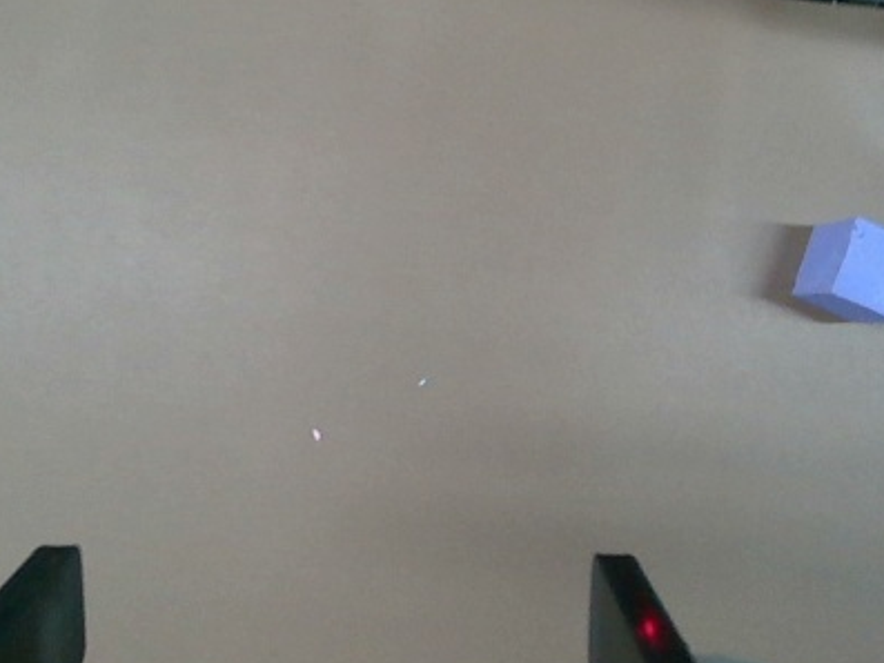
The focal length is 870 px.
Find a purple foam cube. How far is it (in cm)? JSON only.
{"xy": [862, 268], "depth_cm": 64.0}
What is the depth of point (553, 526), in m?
0.667
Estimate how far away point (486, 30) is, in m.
0.693
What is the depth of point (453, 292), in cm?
67.5
